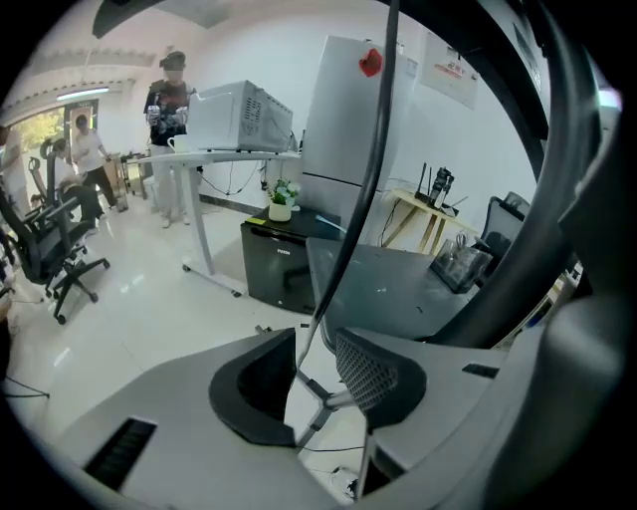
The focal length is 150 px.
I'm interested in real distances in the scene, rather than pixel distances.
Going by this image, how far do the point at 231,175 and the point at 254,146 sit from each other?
4.619 feet

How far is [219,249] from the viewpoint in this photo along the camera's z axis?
111.4cm

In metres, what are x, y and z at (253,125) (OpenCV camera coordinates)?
(-0.239, -0.488, 0.451)

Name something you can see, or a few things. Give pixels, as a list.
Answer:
- cable [359, 219]

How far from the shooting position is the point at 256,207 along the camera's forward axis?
1.739 metres

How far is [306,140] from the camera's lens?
27.60 inches

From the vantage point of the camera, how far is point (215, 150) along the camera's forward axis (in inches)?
17.29

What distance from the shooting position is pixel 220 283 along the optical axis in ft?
2.742

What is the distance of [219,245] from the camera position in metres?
1.148

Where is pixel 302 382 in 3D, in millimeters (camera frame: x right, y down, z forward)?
(-55, 540, 507)

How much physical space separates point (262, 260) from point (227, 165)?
63.84 inches

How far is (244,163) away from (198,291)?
57.29 inches

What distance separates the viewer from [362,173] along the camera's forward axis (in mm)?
776

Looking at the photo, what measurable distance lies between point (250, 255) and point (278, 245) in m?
0.174

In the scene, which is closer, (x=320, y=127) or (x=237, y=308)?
(x=320, y=127)

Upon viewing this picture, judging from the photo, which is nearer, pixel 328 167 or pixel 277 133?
pixel 277 133

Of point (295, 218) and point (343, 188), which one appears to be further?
point (343, 188)

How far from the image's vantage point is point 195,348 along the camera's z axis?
21.07 inches
